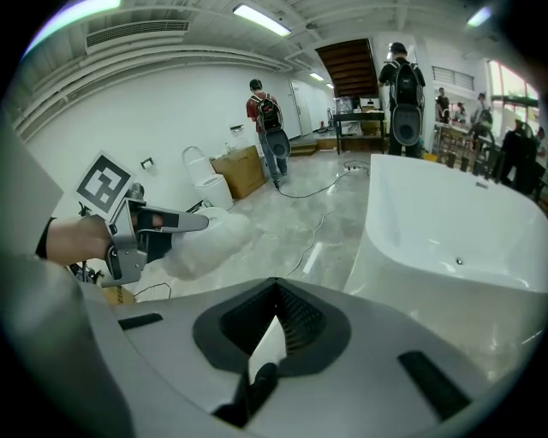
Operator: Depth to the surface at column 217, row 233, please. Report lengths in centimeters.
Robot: The surface at column 217, row 233 sits about 20.5 cm away.
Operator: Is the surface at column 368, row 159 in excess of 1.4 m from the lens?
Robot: yes
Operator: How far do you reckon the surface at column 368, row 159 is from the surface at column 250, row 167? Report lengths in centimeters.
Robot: My estimate is 212.5 cm.
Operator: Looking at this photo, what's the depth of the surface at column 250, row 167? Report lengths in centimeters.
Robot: The surface at column 250, row 167 sits about 182.1 cm away.
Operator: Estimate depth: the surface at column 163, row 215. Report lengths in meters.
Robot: 0.138 m from the camera.
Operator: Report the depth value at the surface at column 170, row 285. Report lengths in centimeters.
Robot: 89.2 cm.
